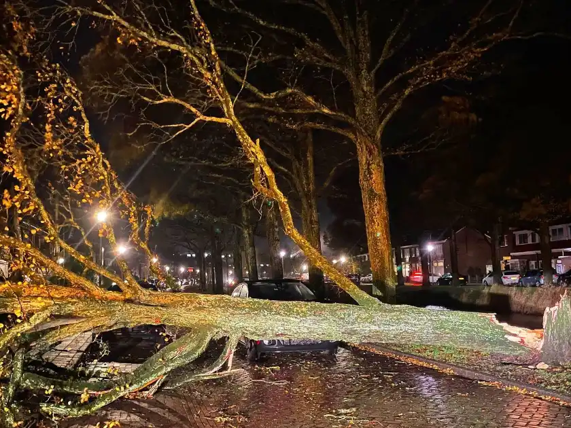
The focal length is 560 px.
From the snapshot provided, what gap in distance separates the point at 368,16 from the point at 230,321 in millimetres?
9506

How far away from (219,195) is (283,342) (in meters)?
19.3

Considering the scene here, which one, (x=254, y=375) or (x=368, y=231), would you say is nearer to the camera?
(x=254, y=375)

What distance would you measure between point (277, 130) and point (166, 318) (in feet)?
49.2

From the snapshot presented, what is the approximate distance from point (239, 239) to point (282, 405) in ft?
100

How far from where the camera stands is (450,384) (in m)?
8.49

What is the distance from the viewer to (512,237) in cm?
6197

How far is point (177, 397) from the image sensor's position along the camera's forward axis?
7922 mm

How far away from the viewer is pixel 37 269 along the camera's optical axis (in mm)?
7214

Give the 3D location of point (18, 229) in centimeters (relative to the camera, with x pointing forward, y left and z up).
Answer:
(730, 357, -20)

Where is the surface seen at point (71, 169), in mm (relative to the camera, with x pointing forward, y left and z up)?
(8047, 3145, 653)

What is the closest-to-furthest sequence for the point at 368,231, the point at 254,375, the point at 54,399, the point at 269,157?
the point at 54,399
the point at 254,375
the point at 368,231
the point at 269,157

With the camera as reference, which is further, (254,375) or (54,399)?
(254,375)

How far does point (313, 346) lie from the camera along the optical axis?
11.0 metres

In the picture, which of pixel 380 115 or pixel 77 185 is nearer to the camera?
pixel 77 185

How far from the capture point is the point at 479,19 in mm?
12109

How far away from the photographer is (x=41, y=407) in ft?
19.3

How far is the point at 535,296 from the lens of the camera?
1965cm

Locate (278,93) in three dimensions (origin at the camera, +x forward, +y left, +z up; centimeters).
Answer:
(1149, 15, 248)

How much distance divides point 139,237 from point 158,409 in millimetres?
2432

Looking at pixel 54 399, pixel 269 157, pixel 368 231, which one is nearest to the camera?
pixel 54 399

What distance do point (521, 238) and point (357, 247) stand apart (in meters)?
17.9

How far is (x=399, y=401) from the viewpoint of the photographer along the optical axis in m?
7.48
